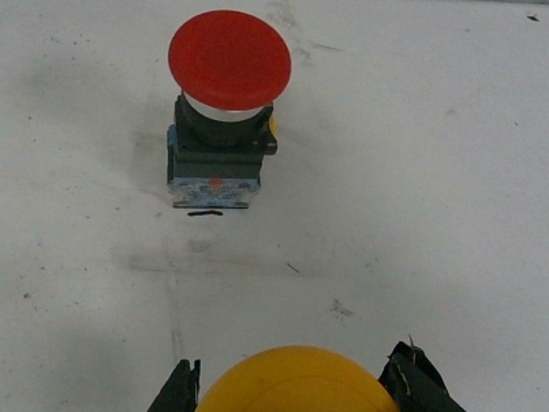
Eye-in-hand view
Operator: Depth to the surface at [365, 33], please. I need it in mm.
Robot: 298
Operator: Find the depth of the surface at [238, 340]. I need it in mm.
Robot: 205
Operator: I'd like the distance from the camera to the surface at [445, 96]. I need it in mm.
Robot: 287
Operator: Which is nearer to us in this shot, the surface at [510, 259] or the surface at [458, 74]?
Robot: surface at [510, 259]
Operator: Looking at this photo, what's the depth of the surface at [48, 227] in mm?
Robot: 211
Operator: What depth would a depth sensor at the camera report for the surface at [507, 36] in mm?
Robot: 318
